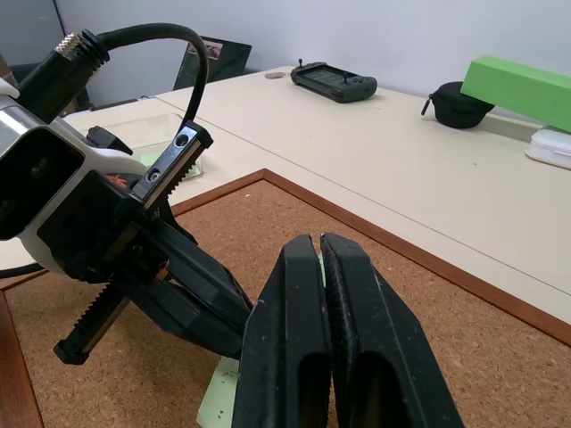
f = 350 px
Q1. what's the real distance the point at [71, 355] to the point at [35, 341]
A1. 0.102 m

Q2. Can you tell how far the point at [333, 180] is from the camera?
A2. 0.425 m

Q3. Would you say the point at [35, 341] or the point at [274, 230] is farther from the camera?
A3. the point at [274, 230]

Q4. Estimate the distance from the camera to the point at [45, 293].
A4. 0.263 m

